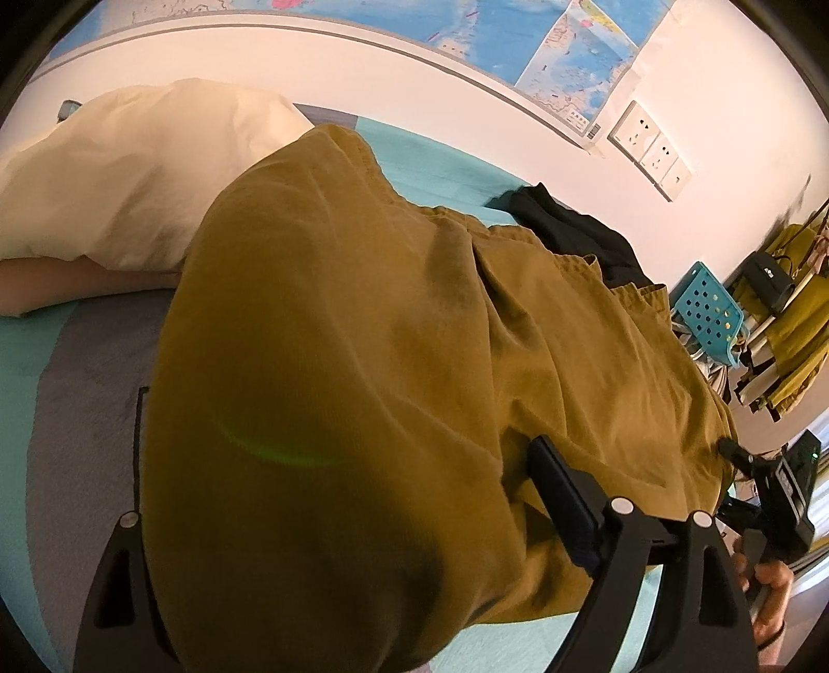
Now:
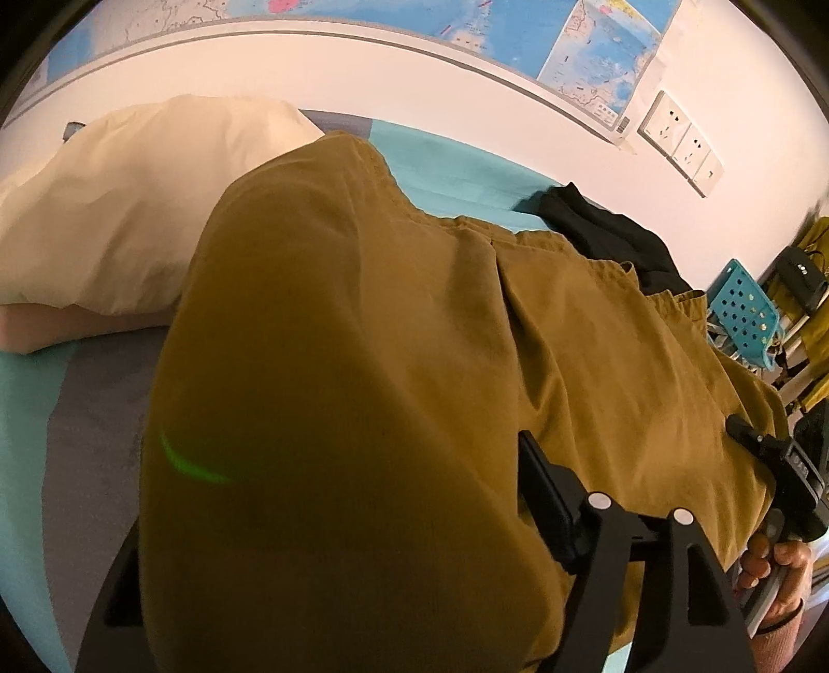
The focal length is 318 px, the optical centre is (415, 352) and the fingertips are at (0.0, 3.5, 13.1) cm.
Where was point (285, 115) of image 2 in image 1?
[283, 106]
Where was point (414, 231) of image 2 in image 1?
[398, 213]
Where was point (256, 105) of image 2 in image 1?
[259, 94]
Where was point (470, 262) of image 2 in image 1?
[454, 244]
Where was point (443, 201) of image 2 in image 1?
[423, 194]
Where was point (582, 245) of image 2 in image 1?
[550, 240]
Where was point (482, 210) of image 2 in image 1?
[458, 205]
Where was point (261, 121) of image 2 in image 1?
[264, 109]
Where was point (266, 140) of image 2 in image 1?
[268, 126]
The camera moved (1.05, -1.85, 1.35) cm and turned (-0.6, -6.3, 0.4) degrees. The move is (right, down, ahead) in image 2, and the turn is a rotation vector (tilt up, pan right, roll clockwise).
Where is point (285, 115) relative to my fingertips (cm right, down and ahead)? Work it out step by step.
Match in image 1: (283, 106)
Lens distortion: too large to triangulate
Depth by eye ≈ 17.5 cm
Right of the camera ≈ -9.7 cm
Down from the camera ≈ -17.8 cm
From the fingertips = (right, down, depth) - fingertips = (-9.7, -17.8, 17.5) - (0.0, 3.5, 13.1) = (-9.7, -21.3, 4.4) cm
Between the fingers? no
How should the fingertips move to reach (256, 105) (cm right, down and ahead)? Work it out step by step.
Match in image 1: (259, 94)
Lens distortion: too large to triangulate
Depth by eye ≈ 14.2 cm
Right of the camera ≈ -10.5 cm
Down from the camera ≈ -16.3 cm
From the fingertips = (right, down, depth) - fingertips = (-10.5, -16.3, 14.2) - (0.0, 3.5, 13.1) = (-10.5, -19.8, 1.1) cm
Between the fingers? no
